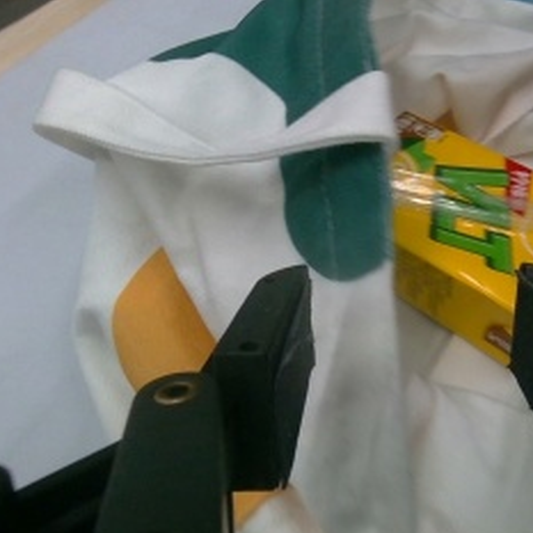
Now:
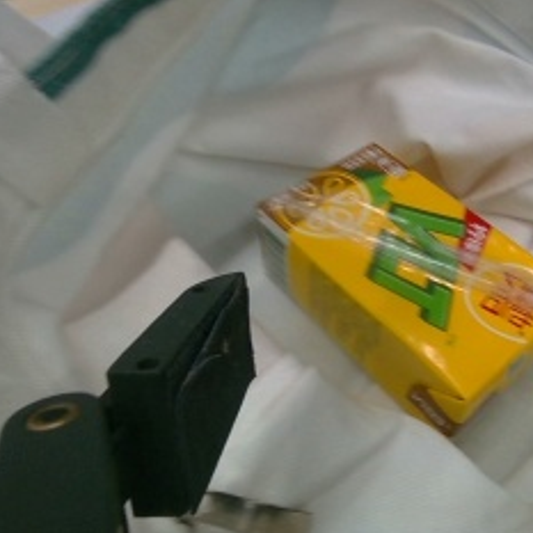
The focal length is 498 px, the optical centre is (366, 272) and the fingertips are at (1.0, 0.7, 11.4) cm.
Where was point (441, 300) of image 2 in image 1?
[502, 247]
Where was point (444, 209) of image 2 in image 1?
[486, 162]
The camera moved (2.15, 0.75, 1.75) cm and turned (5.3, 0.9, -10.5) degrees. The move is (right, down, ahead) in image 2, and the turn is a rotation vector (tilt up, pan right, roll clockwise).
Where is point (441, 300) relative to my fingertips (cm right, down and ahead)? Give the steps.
Same point in image 1: (502, 247)
Lens distortion: small
Corrected for the turn = (502, 247) rotated by (-5.3, -0.9, 10.5) degrees = (492, 317)
Parallax in x = 492 - 441 = 51 px
Pixels from centre = 492 - 366 = 126 px
Depth = (focal length × move right - pixels from centre × move ahead) / parallax = (498 × 2.15 - 126 × 1.75) / 51 = (1070.7 - 220.5) / 51 = 850.2 / 51 = 16.7 cm
Right of the camera = (x - centre x) × depth / focal length = (441 - 366) × 16.7 / 498 = 2.5 cm
Down from the camera = (y - centre y) × depth / focal length = (300 - 272) × 16.7 / 498 = 0.9 cm
From the fingertips = (right, down, depth) - fingertips = (2.5, 0.9, 16.7) - (1.0, 0.7, 11.4) = (1.5, 0.2, 5.3) cm
Between the fingers? no
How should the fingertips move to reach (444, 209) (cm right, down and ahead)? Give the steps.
Same point in image 1: (486, 162)
Lens distortion: small
Corrected for the turn = (486, 162) rotated by (-5.3, -0.9, 10.5) degrees = (490, 232)
Parallax in x = 490 - 444 = 46 px
Pixels from centre = 490 - 366 = 124 px
Depth = (focal length × move right - pixels from centre × move ahead) / parallax = (498 × 2.15 - 124 × 1.75) / 46 = (1070.7 - 217) / 46 = 853.7 / 46 = 18.6 cm
Right of the camera = (x - centre x) × depth / focal length = (444 - 366) × 18.6 / 498 = 2.9 cm
Down from the camera = (y - centre y) × depth / focal length = (209 - 272) × 18.6 / 498 = -2.4 cm
From the fingertips = (right, down, depth) - fingertips = (2.9, -2.4, 18.6) - (1.0, 0.7, 11.4) = (1.9, -3.1, 7.2) cm
Between the fingers? no
